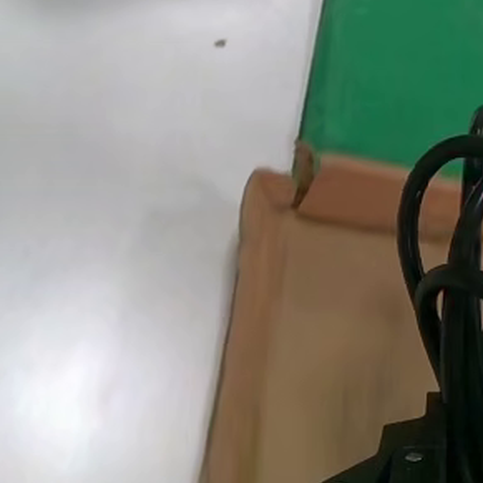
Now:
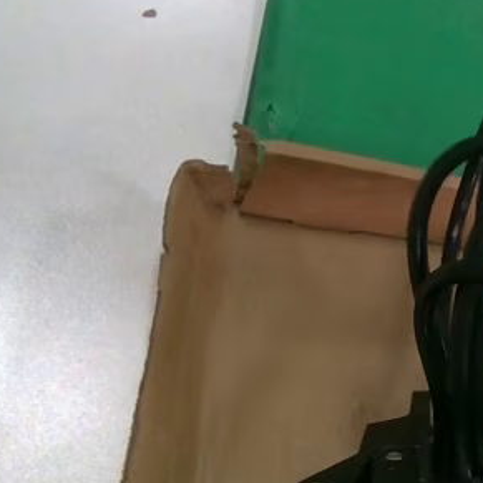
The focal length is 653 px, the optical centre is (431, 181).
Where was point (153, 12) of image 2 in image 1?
[223, 42]
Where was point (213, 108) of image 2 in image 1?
[274, 123]
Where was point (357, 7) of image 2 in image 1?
[395, 36]
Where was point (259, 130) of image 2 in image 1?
[314, 144]
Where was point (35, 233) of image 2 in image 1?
[134, 226]
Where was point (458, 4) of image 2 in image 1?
out of view
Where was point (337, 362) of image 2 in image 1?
[379, 339]
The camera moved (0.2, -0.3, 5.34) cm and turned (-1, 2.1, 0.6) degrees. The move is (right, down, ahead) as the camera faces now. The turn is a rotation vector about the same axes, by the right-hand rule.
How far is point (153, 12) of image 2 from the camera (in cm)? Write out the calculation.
Same point in image 1: (223, 42)
Lens distortion: small
Corrected for the turn = (223, 42) rotated by (1, -2.1, -0.6) degrees = (194, 31)
Disparity in x = 194 - 153 = 41 px
Pixels from centre = 194 - 431 = -237 px
Depth = (focal length × move right - pixels from centre × move ahead) / disparity = (653 × 0.2 - (-237) × 5.34) / 41 = (130.6 - (-1265.58)) / 41 = 1396.18 / 41 = 34.1 cm
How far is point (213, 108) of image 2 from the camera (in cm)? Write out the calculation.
Same point in image 1: (274, 123)
Lens distortion: small
Corrected for the turn = (274, 123) rotated by (1, -2.1, -0.6) degrees = (247, 113)
Disparity in x = 247 - 213 = 34 px
Pixels from centre = 247 - 431 = -184 px
Depth = (focal length × move right - pixels from centre × move ahead) / disparity = (653 × 0.2 - (-184) × 5.34) / 34 = (130.6 - (-982.56)) / 34 = 1113.16 / 34 = 32.7 cm
